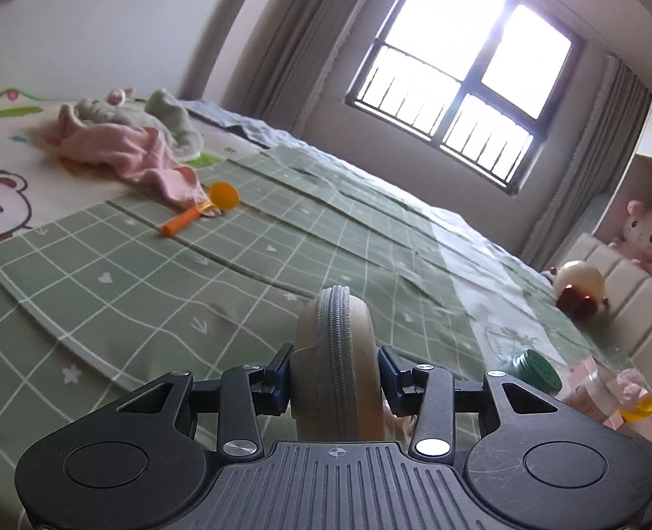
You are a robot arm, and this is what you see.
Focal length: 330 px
- distance camera to the green checked bed near (204, 282): 285 mm
- round tan zippered pouch pixel: (335, 357)
- sensor-to-surface at (524, 288) distance: 879 mm
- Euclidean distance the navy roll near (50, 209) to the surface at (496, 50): not in this picture
